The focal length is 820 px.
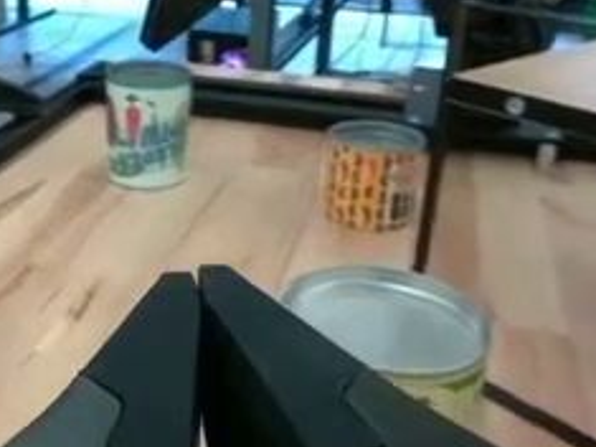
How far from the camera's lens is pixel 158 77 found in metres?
0.605

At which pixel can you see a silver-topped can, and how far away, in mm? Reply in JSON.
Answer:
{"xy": [389, 326], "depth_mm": 284}

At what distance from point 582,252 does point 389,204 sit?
12.3 centimetres

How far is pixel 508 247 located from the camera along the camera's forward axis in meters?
0.576

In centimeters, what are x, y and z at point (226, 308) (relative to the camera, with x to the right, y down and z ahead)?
(-0.8, 0.9, 9.3)

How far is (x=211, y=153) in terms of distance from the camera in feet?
2.243

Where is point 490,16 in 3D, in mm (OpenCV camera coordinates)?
(149, -166, 693)

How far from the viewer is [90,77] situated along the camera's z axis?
78.7cm

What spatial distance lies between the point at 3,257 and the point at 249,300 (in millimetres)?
428

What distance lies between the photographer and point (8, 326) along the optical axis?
41.9 centimetres

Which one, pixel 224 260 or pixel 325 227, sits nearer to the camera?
pixel 224 260

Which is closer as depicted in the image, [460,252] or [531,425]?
[531,425]

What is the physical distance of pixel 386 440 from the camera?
0.216 feet

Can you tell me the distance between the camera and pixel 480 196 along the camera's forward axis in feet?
2.133

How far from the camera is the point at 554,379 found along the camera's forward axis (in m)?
0.443

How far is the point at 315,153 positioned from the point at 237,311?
2.024 ft

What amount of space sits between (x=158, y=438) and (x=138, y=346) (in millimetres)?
19

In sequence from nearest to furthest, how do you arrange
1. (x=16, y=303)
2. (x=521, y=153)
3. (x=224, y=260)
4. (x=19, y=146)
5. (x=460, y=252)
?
(x=16, y=303) < (x=224, y=260) < (x=460, y=252) < (x=19, y=146) < (x=521, y=153)
